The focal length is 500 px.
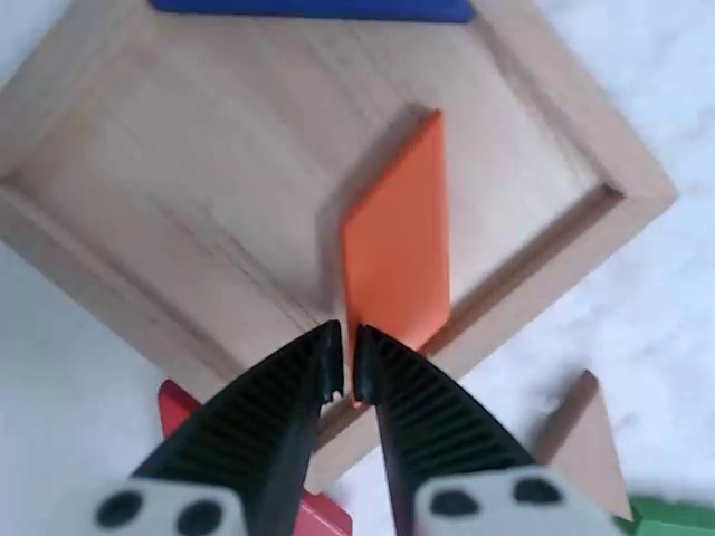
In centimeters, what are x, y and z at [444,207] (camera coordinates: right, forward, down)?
(1.8, 11.9, -1.5)

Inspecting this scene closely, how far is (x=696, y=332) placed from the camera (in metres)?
0.138

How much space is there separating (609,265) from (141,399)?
0.128 m

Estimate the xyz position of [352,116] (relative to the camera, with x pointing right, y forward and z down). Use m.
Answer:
(-0.003, 0.116, -0.035)

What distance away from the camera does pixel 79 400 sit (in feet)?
0.443

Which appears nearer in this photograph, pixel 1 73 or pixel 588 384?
pixel 1 73

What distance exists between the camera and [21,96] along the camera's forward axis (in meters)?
0.111

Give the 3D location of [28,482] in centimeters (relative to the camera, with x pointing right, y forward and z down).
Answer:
(-9.6, 14.2, 6.1)

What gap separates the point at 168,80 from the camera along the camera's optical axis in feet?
0.368

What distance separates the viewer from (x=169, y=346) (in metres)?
0.130

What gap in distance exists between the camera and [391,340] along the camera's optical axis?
11.6 centimetres

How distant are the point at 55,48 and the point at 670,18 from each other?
13.7 centimetres

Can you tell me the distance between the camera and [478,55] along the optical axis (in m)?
0.114

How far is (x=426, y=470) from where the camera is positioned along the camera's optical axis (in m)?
0.082

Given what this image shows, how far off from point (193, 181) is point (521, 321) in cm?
8.6

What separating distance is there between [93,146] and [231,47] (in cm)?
3.9

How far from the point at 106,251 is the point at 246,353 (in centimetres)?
4.2

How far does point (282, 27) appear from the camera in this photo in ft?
0.362

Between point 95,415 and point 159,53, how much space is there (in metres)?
0.095
